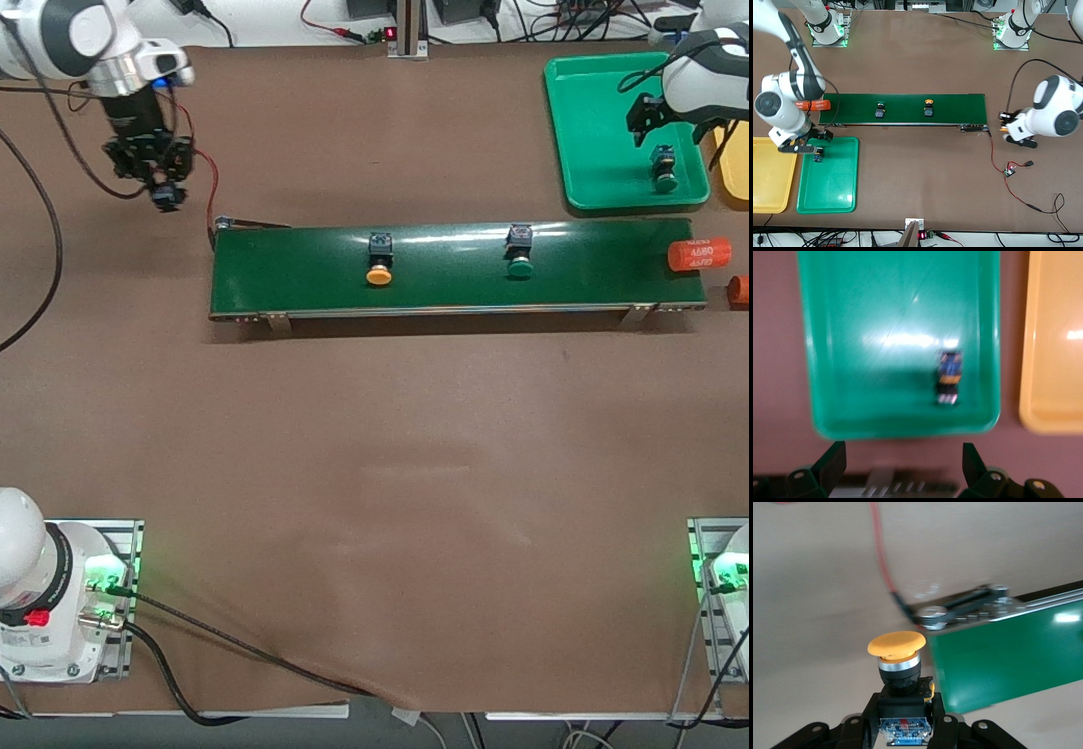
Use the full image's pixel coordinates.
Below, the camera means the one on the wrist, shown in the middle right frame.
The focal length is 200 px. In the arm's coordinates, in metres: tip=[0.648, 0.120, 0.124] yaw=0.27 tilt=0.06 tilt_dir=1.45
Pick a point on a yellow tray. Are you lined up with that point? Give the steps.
Yellow tray: at (1057, 380)
Where the gripper would land: (908, 411)
Gap right in the picture ≈ 0.219 m
Gap up in the picture ≈ 0.043 m
Picture right, in the arm's axes = (cos(yaw), sin(yaw)) = (cos(0.27), sin(0.27)) = (0.964, 0.267)
Picture up, in the arm's axes = (-sin(yaw), cos(yaw)) = (-0.267, 0.964)
Move = gap right × picture right + gap up × picture up = 0.219 × (0.964, 0.267) + 0.043 × (-0.267, 0.964) = (0.200, 0.100) m
New position = tip + move = (0.648, 0.120) + (0.200, 0.100) = (0.848, 0.220) m
Distance to move = √(0.200² + 0.100²) = 0.224 m
Lined up (within 0.02 m)? 0.224 ≥ 0.02, so no
